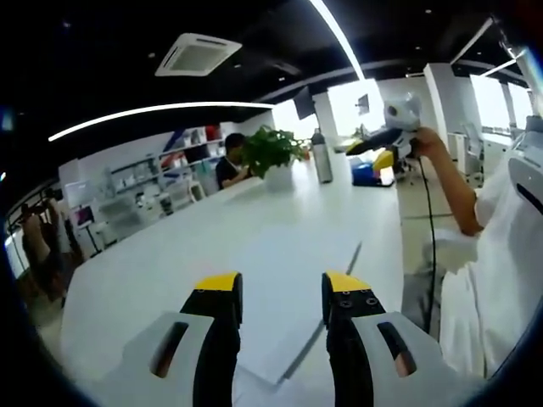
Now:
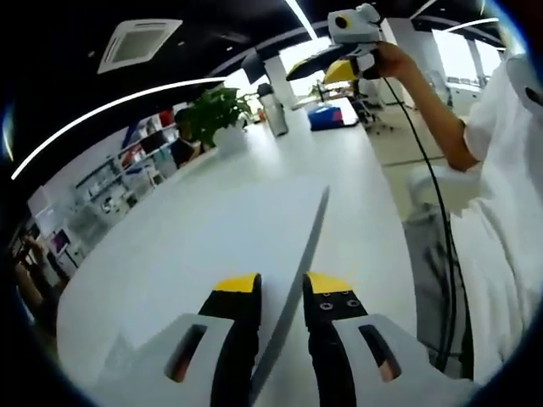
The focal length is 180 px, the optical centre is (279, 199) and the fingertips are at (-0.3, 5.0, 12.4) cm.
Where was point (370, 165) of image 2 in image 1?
[395, 228]
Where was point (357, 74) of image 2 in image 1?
[397, 160]
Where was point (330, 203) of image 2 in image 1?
[359, 256]
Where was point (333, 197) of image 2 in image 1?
[363, 250]
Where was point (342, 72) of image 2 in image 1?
[387, 163]
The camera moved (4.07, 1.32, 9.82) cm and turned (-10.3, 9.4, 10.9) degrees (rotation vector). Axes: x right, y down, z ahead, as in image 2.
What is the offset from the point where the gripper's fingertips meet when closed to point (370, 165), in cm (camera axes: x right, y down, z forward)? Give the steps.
Same point in image 1: (395, 228)
Lens distortion: too large to triangulate
Depth by eye ≈ 26.5 cm
Right of the camera ≈ 14.8 cm
Down from the camera ≈ -5.5 cm
From the fingertips = (right, down, depth) - fingertips = (14.8, -5.5, 26.5) - (-0.3, 5.0, 12.4) = (15.1, -10.5, 14.1) cm
Would closing now pinch that exact spot? no
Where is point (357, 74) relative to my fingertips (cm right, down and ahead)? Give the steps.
Same point in image 1: (397, 160)
Lens distortion: too large to triangulate
Depth by eye ≈ 18.3 cm
Right of the camera ≈ 10.5 cm
Down from the camera ≈ -17.0 cm
From the fingertips = (right, down, depth) - fingertips = (10.5, -17.0, 18.3) - (-0.3, 5.0, 12.4) = (10.8, -22.0, 5.9) cm
Would closing now pinch that exact spot? no
